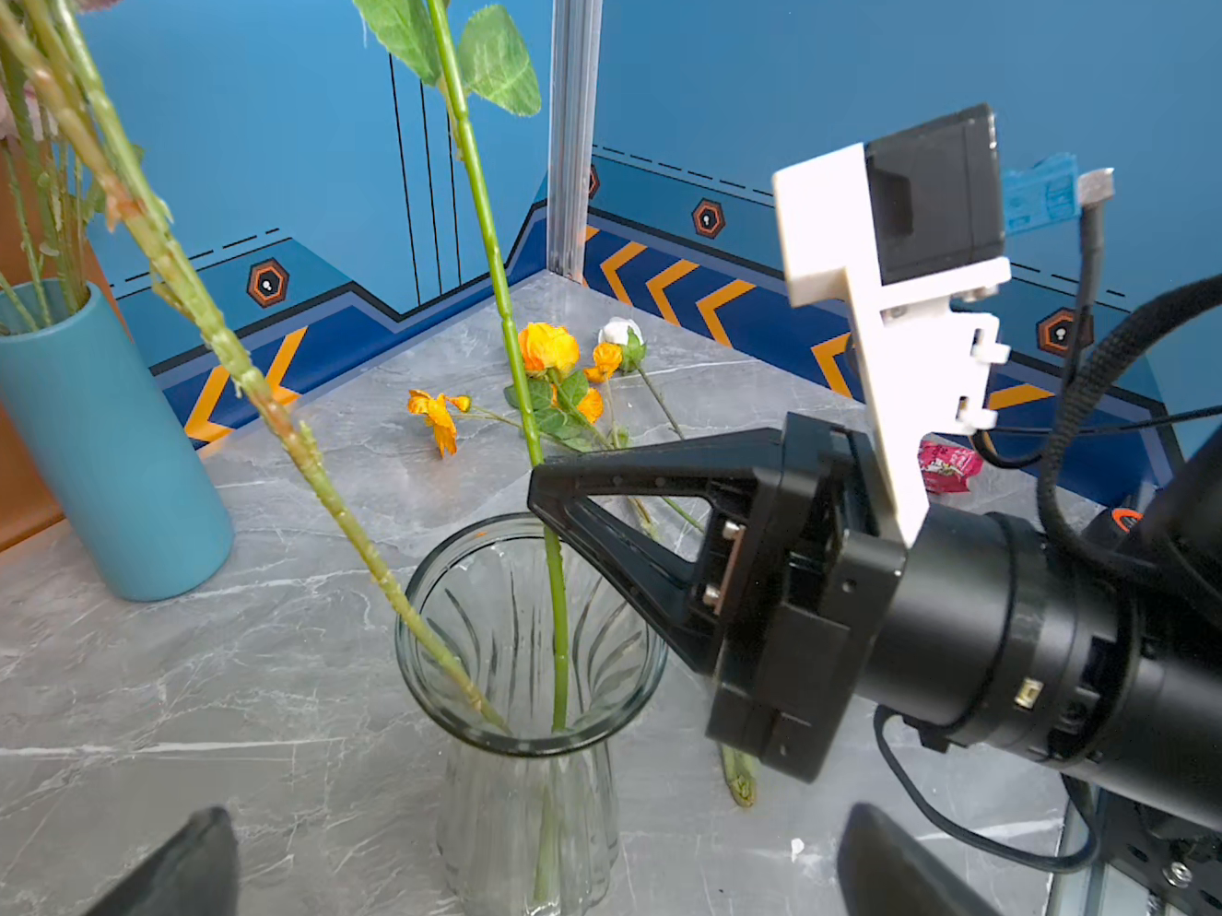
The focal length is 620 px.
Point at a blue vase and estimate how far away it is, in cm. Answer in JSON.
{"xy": [92, 416], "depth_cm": 38.7}
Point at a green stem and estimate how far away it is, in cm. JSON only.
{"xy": [454, 100], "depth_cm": 17.8}
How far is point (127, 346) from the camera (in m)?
0.403
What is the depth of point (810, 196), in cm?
14.8
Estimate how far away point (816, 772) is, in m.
0.157
